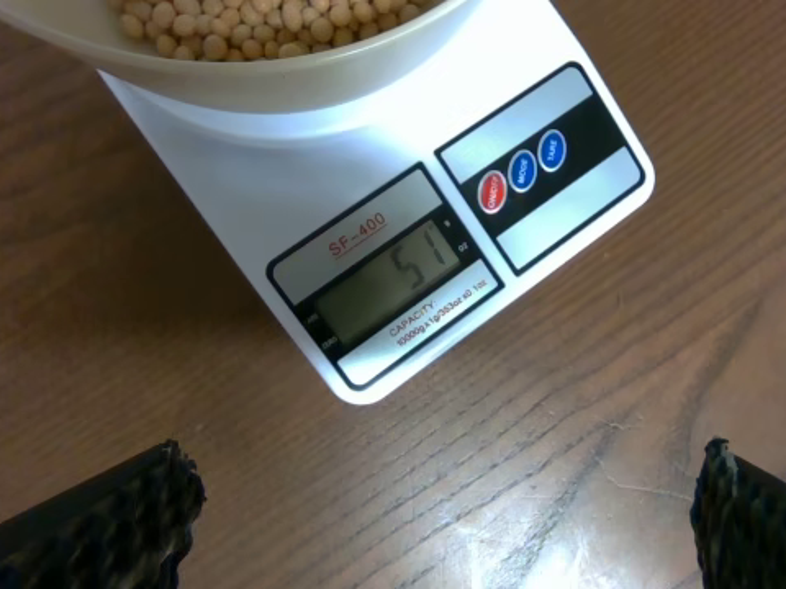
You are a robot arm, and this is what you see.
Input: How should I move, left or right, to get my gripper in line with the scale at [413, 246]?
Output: From what I can see, left.
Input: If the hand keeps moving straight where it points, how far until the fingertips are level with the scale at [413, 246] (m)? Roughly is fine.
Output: That'd be 0.11 m.
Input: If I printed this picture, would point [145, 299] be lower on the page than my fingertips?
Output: No.
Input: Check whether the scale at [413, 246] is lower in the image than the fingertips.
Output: No.
